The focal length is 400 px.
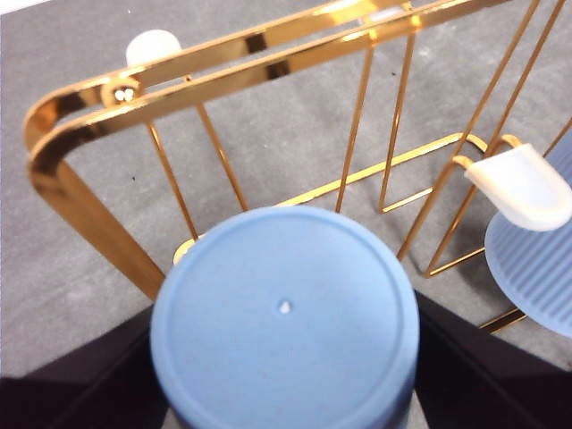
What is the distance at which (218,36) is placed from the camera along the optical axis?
402 millimetres

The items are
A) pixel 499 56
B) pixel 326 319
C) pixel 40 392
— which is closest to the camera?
pixel 40 392

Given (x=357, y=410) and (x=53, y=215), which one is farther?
(x=53, y=215)

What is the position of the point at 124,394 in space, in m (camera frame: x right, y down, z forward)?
(-0.037, 0.039, 0.089)

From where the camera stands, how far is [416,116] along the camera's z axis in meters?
0.33

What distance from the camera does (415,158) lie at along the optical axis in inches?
12.02

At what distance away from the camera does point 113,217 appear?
0.12 meters

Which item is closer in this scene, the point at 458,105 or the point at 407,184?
the point at 407,184

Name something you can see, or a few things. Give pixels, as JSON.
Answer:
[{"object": "gold wire cup rack", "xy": [224, 67]}]

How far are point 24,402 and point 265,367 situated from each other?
1.56 inches

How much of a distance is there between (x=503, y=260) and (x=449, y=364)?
0.14 meters

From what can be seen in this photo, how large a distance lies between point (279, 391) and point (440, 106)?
0.31 meters

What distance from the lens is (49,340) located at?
0.25m

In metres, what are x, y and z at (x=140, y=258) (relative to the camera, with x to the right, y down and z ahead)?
(-0.049, 0.014, 0.131)

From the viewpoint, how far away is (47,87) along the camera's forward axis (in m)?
0.37

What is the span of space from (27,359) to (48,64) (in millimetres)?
286

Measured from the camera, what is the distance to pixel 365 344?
0.08 metres

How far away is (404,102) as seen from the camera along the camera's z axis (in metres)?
0.34
